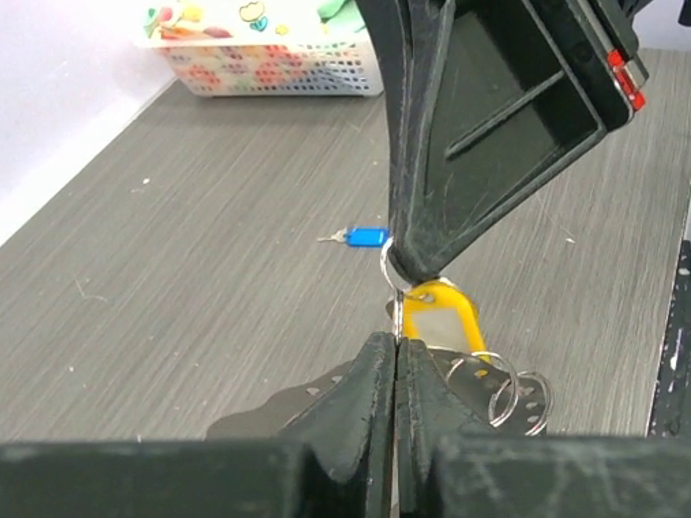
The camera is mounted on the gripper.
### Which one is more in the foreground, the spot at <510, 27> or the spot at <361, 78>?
The spot at <510, 27> is closer.

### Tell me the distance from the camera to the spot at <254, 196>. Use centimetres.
Roughly 68.5 cm.

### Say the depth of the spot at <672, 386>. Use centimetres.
Roughly 42.7 cm from the viewpoint.

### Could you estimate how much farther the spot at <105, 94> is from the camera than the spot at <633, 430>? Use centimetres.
The spot at <105, 94> sits 43.1 cm further back.

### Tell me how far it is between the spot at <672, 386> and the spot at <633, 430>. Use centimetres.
~5.1 cm

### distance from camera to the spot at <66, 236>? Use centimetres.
Somewhere near 70.7 cm.

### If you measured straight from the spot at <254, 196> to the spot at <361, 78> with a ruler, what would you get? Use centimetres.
20.3 cm or so.

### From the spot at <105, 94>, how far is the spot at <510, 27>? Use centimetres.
Around 77.5 cm, point to point.

